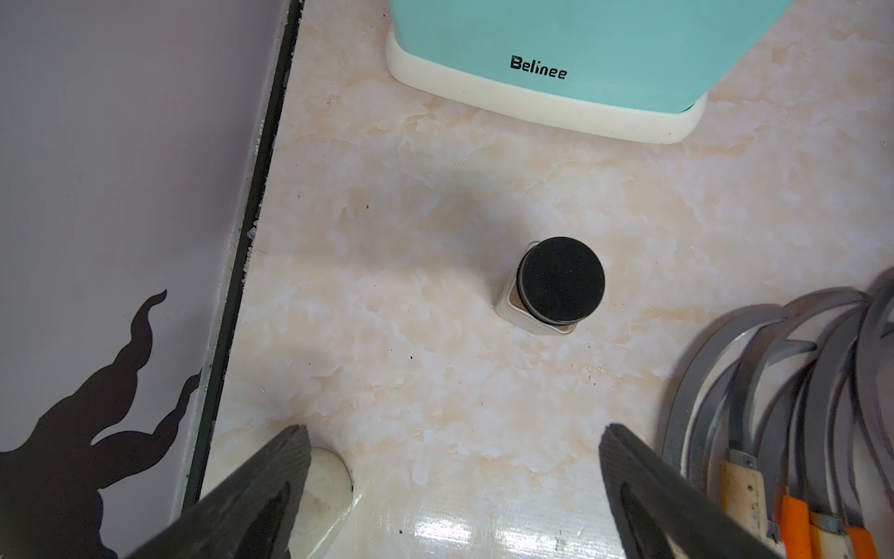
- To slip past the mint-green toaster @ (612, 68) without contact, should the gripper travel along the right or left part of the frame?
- left
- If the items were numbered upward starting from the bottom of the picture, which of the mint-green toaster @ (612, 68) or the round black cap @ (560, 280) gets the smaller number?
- the round black cap
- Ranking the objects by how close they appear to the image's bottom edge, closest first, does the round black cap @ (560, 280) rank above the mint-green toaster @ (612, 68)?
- yes
